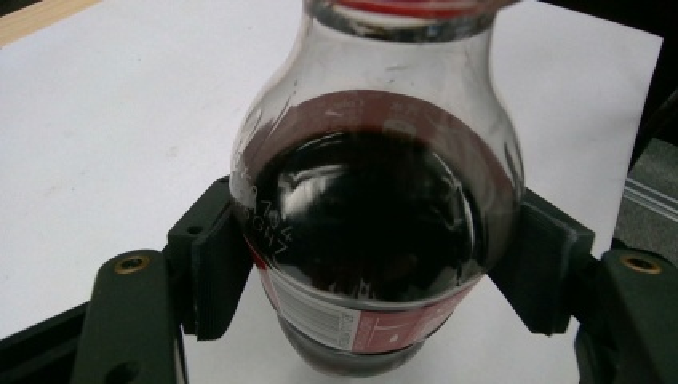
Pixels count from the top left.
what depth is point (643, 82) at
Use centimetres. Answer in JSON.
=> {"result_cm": 31.2}
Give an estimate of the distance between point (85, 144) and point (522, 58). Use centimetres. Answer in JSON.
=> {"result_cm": 37.6}
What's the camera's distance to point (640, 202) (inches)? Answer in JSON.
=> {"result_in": 32.5}
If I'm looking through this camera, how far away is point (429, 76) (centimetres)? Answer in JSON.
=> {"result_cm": 6.2}
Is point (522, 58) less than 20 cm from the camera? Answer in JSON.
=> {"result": false}
